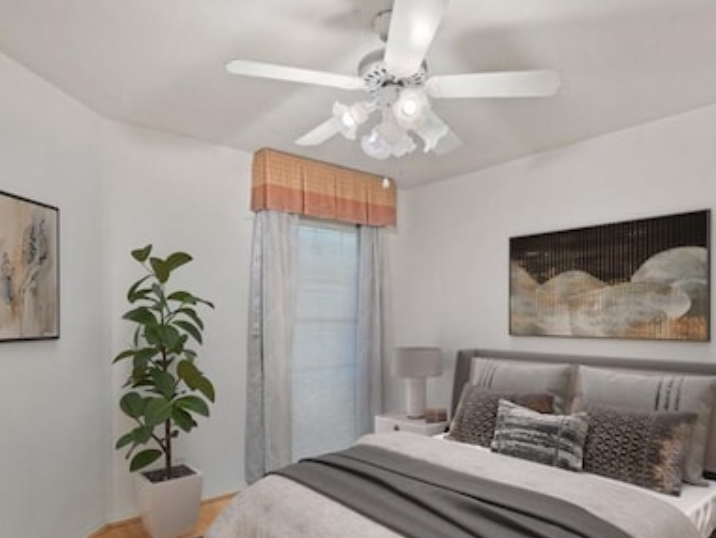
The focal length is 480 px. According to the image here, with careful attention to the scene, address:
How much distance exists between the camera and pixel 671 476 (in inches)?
83.3

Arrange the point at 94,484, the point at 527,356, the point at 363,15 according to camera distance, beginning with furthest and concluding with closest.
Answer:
1. the point at 527,356
2. the point at 94,484
3. the point at 363,15

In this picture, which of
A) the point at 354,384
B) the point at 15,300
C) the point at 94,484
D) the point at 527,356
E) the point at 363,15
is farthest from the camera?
the point at 354,384

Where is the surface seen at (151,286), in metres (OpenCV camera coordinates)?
(-1.30, 0.13, 3.11)

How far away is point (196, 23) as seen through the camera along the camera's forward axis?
7.00 ft

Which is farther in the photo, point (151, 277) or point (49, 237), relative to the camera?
point (151, 277)

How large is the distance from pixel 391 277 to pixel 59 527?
3.04m

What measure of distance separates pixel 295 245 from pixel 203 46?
1751 mm

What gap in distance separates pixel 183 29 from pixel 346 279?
94.4 inches

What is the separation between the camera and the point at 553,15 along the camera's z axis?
1993 mm

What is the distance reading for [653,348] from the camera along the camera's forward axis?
2.87 metres

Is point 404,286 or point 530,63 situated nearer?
point 530,63

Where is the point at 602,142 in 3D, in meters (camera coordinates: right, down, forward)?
(1.63, -0.82, 3.21)

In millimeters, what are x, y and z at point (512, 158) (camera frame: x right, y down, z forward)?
(1193, -819, 3729)

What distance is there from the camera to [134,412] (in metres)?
2.78

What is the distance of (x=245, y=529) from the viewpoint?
7.13 ft

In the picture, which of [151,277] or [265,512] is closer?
[265,512]

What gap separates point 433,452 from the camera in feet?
8.18

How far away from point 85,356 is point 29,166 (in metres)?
1.08

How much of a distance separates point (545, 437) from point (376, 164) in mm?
2497

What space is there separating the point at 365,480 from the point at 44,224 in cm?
215

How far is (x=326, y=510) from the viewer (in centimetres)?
194

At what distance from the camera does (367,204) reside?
4.21 meters
